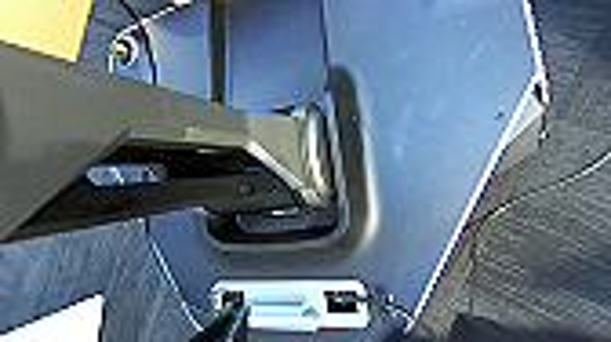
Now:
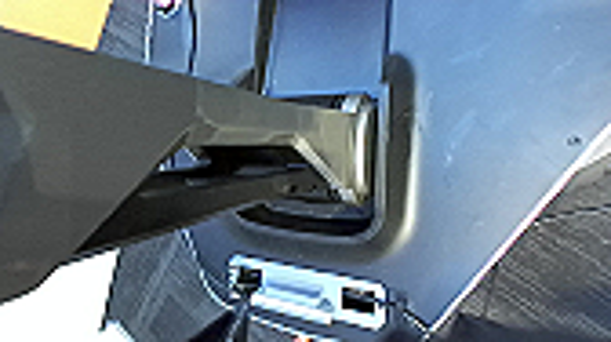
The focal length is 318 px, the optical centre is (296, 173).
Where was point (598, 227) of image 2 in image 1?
[555, 202]
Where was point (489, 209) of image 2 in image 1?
[441, 189]
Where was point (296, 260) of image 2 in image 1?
[275, 273]
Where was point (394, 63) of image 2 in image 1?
[335, 75]
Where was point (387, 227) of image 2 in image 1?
[354, 222]
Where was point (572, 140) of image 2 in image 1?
[497, 115]
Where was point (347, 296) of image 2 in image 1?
[331, 300]
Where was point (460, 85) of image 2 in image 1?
[395, 84]
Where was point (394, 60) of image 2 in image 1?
[335, 72]
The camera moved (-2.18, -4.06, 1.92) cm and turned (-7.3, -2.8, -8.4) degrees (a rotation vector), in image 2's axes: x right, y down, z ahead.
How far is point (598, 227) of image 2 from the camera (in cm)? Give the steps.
Match in image 1: (555, 202)
Lens distortion: small
Corrected for the turn = (555, 202) rotated by (7.3, 2.8, 8.4) degrees = (574, 202)
Shift in y = 202 - 227 = -25 px
Pixels from centre = 202 - 173 = 29 px
Depth = (focal length × move down - pixels from centre × move ahead) / shift = (318 × (-4.06) - 29 × 1.92) / (-25) = (-1291.08 - 55.68) / (-25) = -1346.76 / (-25) = 53.9 cm
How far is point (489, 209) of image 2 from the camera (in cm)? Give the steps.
Match in image 1: (441, 189)
Lens distortion: small
Corrected for the turn = (441, 189) rotated by (7.3, 2.8, 8.4) degrees = (459, 171)
Shift in y = 171 - 209 = -38 px
Pixels from centre = 171 - 173 = -2 px
Depth = (focal length × move down - pixels from centre × move ahead) / shift = (318 × (-4.06) - (-2) × 1.92) / (-38) = (-1291.08 - (-3.84)) / (-38) = -1287.24 / (-38) = 33.9 cm
